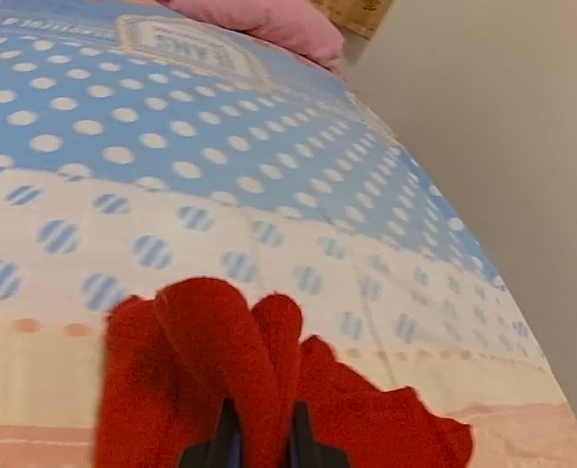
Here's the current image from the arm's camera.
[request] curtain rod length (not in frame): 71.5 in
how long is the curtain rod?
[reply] 71.5 in
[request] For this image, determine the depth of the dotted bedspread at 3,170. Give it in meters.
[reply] approx. 0.287 metres
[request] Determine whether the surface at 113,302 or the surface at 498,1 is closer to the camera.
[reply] the surface at 113,302
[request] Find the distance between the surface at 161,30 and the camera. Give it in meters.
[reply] approx. 0.749 metres
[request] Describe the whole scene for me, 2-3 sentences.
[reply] A crumpled red cloth is bunched up at the dark gripper tips, above a bed covered in a patterned spread with blue, white and cream bands. A pink, pillow-like item lies at the far end of the bed. A plain greyish wall runs along the right side.
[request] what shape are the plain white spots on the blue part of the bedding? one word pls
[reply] Round
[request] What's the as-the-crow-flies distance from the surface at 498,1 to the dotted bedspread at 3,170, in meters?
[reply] approx. 1.722 metres
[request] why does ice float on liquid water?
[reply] Ice is less dense than liquid water because its molecules spread out into an open crystal structure when it freezes.
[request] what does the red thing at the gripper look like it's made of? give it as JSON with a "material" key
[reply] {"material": "fabric"}
